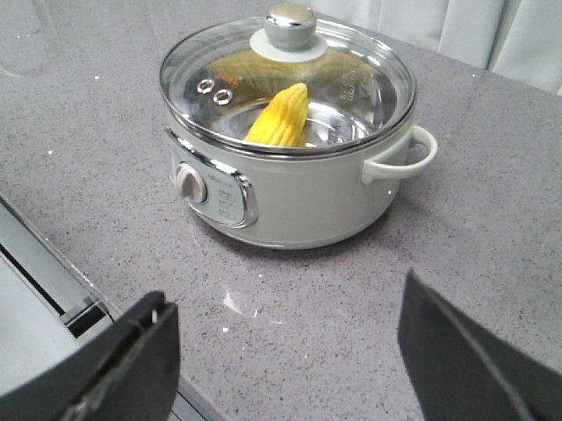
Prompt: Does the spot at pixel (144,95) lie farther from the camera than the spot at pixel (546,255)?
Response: yes

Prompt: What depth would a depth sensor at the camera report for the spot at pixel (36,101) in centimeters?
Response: 62.4 cm

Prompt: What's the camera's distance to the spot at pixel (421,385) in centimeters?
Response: 10.2 cm

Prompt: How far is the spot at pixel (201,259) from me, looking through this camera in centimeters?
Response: 43.2 cm

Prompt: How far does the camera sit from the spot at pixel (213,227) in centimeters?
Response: 46.0 cm

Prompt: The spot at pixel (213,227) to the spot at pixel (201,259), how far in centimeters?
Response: 4.2 cm

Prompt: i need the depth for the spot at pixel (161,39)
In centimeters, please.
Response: 75.9 cm

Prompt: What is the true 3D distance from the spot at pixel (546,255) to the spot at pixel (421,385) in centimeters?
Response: 40.9 cm

